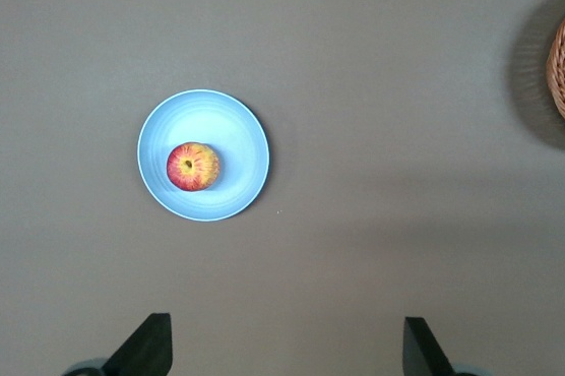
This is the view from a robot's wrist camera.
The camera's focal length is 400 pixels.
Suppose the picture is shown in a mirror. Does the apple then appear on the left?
no
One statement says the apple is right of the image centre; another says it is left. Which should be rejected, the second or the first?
the first
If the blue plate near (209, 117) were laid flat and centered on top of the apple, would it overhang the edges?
yes
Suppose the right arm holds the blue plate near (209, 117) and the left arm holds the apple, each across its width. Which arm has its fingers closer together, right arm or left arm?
left arm
